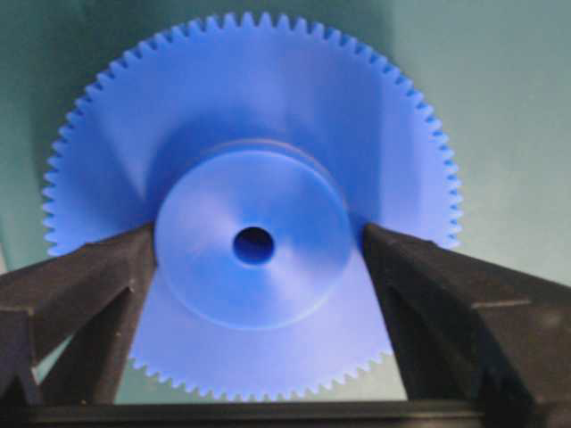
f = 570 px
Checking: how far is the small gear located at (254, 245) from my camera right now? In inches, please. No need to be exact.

I'd estimate 7 inches.

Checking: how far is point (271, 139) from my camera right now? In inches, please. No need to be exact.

I'd estimate 6 inches.

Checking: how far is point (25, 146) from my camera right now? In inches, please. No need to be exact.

I'd estimate 7 inches.

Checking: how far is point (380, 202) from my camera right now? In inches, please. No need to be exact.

I'd estimate 7 inches.

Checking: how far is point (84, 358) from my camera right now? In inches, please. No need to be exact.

I'd estimate 5 inches.

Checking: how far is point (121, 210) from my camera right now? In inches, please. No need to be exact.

I'd estimate 7 inches.

